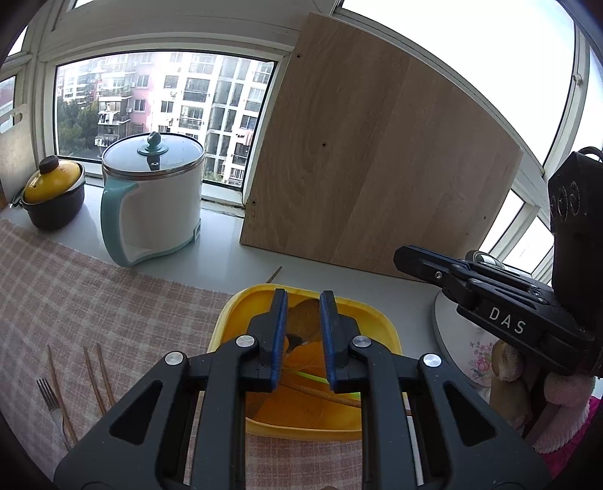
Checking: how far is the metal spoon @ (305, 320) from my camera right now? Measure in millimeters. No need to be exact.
193 mm
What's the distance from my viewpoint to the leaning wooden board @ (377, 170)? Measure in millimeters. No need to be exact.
356 mm
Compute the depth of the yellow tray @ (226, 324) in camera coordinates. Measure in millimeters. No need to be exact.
146 mm
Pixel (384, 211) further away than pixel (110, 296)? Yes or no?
yes
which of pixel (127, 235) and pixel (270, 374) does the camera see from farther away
pixel (127, 235)
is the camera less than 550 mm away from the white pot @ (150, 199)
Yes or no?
yes
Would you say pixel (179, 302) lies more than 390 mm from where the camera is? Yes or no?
no
